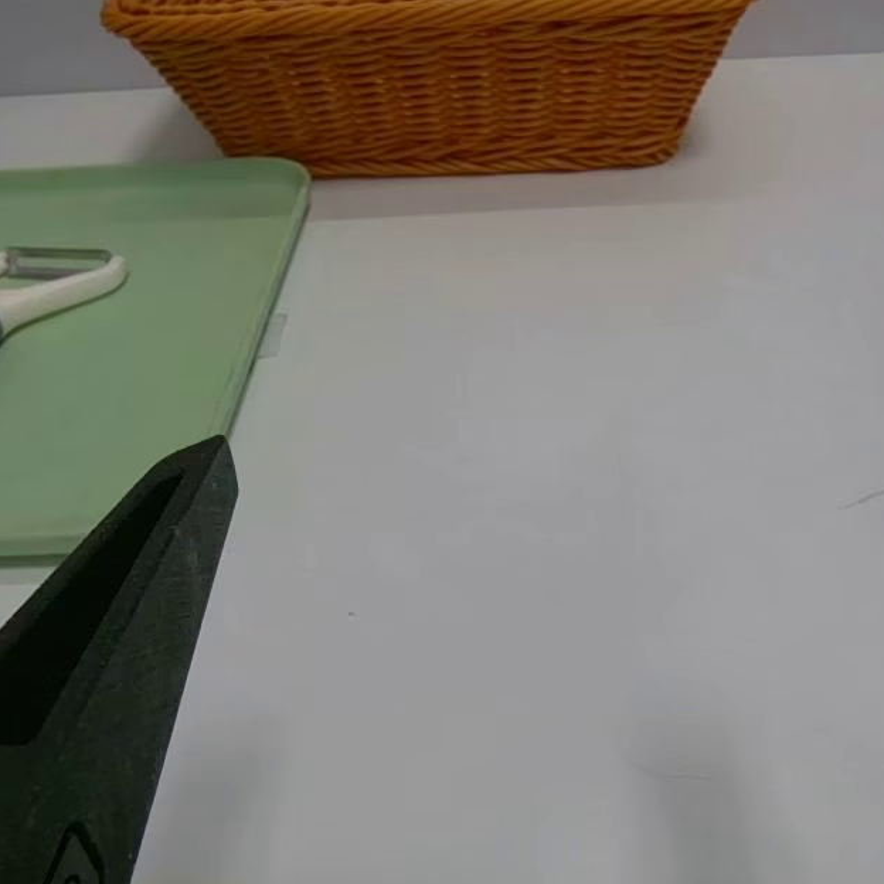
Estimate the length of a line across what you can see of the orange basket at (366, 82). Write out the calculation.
Actual size ~ 23.7 cm
Opposite edges: (169, 82), (704, 82)
Apparent size = 704 - 169 = 535 px
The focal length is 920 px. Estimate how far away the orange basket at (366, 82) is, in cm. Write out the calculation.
Distance from the camera = focal length * actual size / apparent size = 920 * 23.7 / 535 = 40.8 cm
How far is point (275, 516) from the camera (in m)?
0.274
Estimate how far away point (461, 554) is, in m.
0.259
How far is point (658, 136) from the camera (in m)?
0.432
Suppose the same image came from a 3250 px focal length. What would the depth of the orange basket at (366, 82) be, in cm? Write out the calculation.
Distance from the camera = focal length * actual size / apparent size = 3250 * 23.7 / 535 = 144.0 cm
